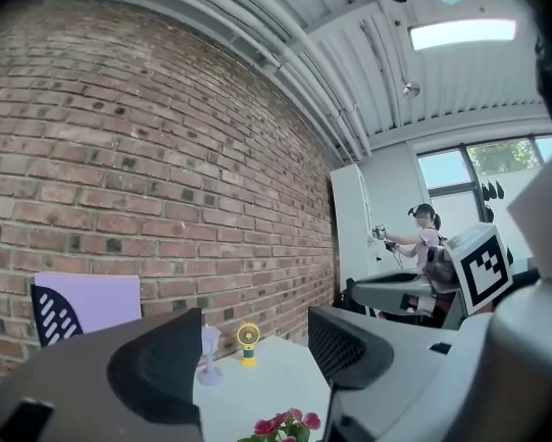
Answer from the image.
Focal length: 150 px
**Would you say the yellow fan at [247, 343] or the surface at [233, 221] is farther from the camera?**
surface at [233, 221]

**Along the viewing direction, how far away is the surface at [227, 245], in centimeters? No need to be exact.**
54

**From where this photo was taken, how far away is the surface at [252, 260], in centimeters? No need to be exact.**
63

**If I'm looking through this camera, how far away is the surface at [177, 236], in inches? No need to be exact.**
16

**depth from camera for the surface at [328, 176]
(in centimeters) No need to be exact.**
164

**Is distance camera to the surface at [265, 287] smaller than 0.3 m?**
No.

